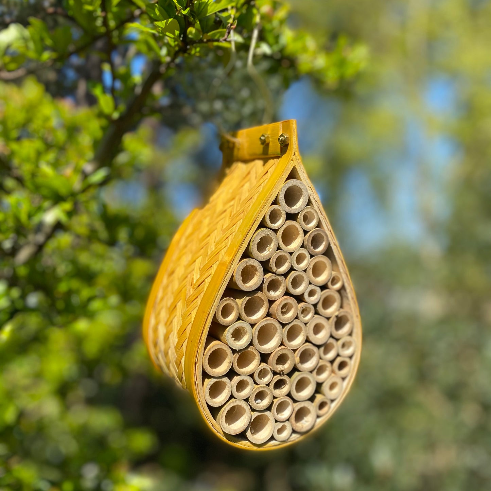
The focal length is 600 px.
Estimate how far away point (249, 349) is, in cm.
39.0
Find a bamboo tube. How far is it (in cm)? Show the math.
Pixel: (232, 334)
Endpoints: (209, 330), (252, 336)
Size in pixels = sqrt((252 - 209)^2 + (336 - 330)^2) = 43 px
True size ≈ 2.8 cm
Depth = focal length * true size / size in pixels = 600 * 2.8 / 43 = 39.1 cm
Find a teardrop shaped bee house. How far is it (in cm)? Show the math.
Pixel: (259, 299)
Endpoints: (256, 127), (259, 446)
Size in pixels = sqrt((259 - 256)^2 + (446 - 127)^2) = 319 px
True size ≈ 21.2 cm
Depth = focal length * true size / size in pixels = 600 * 21.2 / 319 = 39.9 cm
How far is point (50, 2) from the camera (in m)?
0.527
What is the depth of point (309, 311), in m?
0.412
